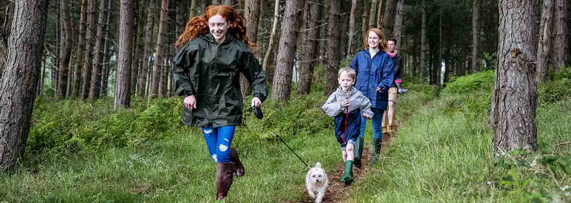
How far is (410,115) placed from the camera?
38.2 ft

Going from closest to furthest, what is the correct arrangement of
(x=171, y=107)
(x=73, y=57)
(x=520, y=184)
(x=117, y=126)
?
(x=520, y=184), (x=117, y=126), (x=171, y=107), (x=73, y=57)

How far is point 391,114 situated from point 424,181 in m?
5.13

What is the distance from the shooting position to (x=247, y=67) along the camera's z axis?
4.37 metres

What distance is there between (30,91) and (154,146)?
2152mm

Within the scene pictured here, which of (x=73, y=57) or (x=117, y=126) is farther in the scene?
(x=73, y=57)

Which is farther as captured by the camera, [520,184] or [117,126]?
[117,126]

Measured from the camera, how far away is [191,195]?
4.80 m

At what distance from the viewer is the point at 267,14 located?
28.7m

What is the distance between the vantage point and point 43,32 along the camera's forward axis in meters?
6.03

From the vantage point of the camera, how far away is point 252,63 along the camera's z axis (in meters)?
4.39

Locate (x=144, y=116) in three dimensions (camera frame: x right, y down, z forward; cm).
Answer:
(-295, 32, 869)

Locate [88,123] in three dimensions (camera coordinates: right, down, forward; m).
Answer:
(-4.10, 0.45, 8.64)

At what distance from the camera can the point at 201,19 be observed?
174 inches

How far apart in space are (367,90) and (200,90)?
304 centimetres

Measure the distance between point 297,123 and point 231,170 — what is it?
4748 millimetres

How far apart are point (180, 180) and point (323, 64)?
62.6ft

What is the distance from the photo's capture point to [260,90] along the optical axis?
4328 millimetres

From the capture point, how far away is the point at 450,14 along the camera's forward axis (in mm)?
27359

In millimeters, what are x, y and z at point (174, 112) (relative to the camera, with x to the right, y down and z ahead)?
(-2592, 255, 9711)

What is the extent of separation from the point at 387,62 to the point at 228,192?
316 cm

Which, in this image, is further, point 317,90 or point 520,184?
point 317,90

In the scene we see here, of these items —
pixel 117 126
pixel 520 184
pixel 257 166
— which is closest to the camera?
pixel 520 184
